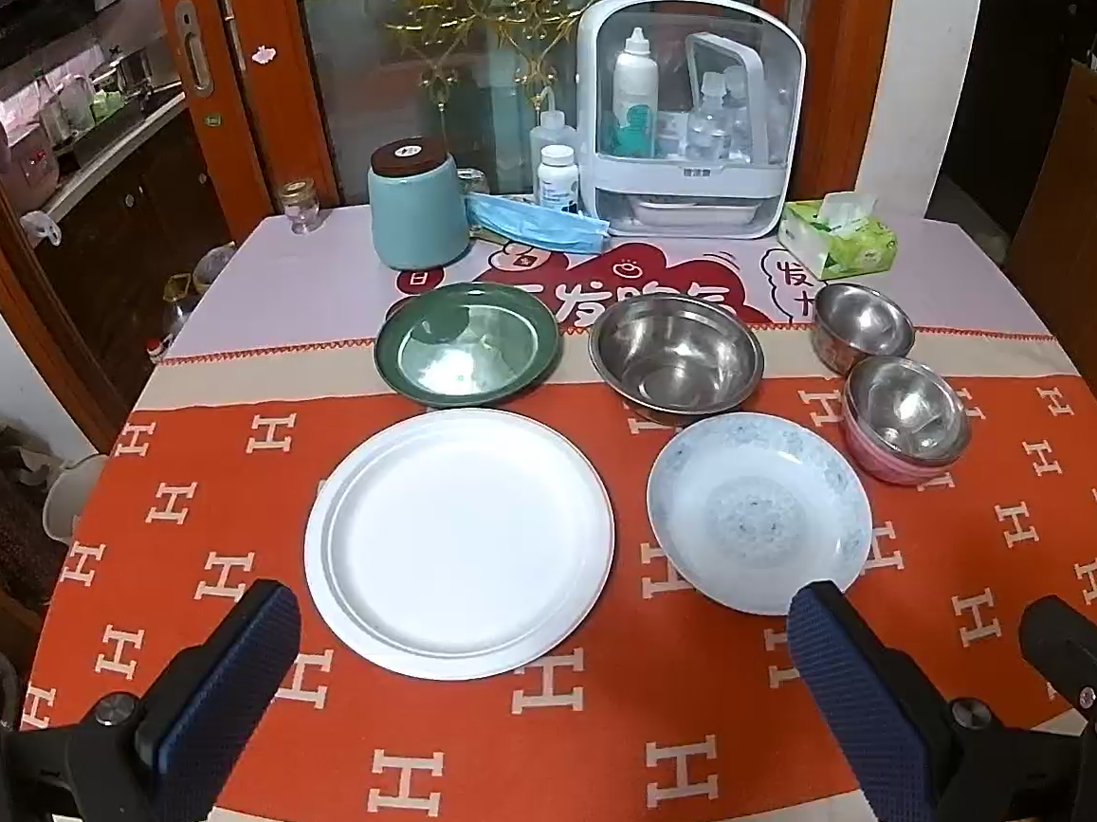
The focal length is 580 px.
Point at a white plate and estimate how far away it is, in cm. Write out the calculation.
Position in the image: (458, 541)
Opposite edges: (304, 555), (614, 534)
Span in the image = √((614 − 304)² + (555 − 534)²) = 311 px
True span ≈ 22.7 cm
Distance from the camera = focal length × true span ÷ span in the image = 580 × 22.7 ÷ 311 = 42.3 cm
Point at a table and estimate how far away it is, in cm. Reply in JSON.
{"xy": [541, 736], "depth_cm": 33.0}
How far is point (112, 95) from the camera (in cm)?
115.4
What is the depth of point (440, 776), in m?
0.311
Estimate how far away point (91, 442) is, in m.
1.185
